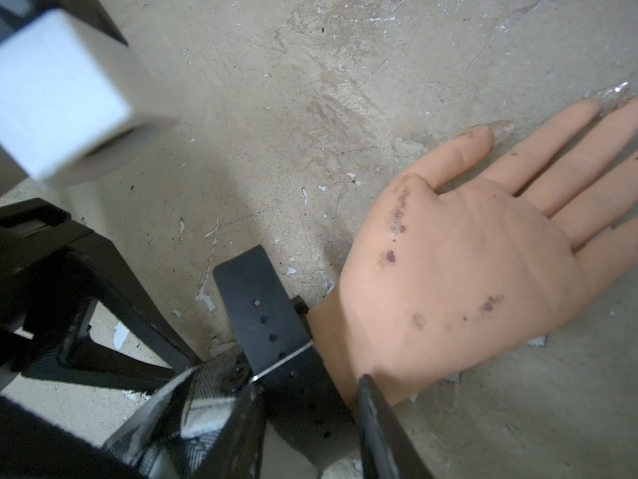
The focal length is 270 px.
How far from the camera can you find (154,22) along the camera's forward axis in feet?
0.887

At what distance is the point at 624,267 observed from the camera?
11.8cm

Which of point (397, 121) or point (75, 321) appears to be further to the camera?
point (397, 121)

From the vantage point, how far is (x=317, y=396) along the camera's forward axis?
0.090 meters

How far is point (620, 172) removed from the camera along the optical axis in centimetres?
12.9

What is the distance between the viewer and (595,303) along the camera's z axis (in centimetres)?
13.3

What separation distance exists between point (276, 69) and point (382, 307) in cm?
20.0

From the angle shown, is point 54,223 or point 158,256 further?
point 158,256

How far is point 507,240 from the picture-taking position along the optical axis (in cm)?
11.5

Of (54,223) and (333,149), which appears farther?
(333,149)

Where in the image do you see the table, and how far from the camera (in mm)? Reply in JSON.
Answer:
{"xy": [300, 82], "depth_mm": 208}

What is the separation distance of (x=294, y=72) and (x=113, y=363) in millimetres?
215

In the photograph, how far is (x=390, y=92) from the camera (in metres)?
0.191

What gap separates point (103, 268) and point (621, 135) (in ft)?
0.798

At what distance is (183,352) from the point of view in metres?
0.119

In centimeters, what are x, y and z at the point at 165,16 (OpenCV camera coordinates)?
(-15.8, -21.4, 26.9)

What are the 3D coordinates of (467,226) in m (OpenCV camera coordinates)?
(0.062, -0.005, 0.115)

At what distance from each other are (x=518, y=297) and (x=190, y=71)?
0.926 ft
